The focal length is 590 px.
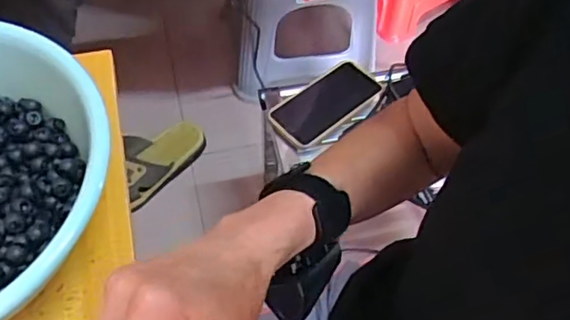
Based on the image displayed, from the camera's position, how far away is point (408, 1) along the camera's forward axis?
4.230 ft

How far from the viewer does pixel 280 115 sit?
804mm

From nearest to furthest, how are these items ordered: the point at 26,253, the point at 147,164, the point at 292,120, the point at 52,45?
the point at 26,253, the point at 52,45, the point at 292,120, the point at 147,164

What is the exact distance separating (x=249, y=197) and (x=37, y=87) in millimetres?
633

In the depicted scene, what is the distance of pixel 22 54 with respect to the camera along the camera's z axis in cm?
51.4

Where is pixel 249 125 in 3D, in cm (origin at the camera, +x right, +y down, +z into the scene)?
(-7.0, -6.7, 116.6)

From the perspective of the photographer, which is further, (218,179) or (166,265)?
(218,179)

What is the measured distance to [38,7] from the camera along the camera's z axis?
0.912 meters

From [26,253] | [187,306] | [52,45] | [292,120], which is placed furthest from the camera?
[292,120]

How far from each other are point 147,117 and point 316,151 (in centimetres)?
46.6

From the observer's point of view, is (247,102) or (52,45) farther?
(247,102)

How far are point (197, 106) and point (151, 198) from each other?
8.65 inches

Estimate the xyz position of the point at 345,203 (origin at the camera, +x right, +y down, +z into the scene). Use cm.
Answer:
(3.9, 2.8, 38.2)

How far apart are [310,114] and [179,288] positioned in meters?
0.543

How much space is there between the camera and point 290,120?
799 millimetres

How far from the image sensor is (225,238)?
1.074 feet

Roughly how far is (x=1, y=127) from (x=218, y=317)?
32.1cm

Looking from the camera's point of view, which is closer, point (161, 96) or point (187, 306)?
point (187, 306)

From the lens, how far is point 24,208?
45.4 centimetres

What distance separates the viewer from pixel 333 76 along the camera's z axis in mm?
846

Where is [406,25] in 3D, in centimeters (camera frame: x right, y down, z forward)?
(27.4, -30.3, 132.8)

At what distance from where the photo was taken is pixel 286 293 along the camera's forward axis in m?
0.386

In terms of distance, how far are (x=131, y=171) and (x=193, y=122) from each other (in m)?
0.163
